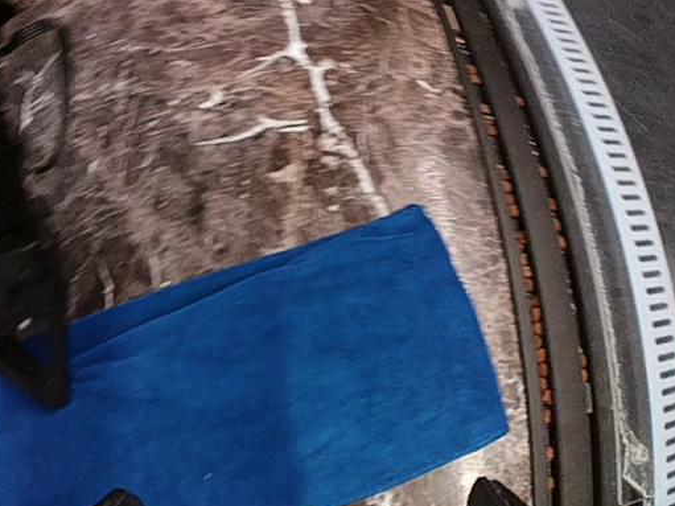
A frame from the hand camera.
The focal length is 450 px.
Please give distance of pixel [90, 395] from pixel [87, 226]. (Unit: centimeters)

10.9 cm.

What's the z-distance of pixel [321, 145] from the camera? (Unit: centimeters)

27.8 cm.

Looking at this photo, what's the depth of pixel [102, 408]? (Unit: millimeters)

209 mm.

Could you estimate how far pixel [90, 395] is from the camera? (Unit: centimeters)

21.1 cm.

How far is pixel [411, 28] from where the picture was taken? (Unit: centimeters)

31.4 cm.

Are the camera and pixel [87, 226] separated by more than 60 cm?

No.

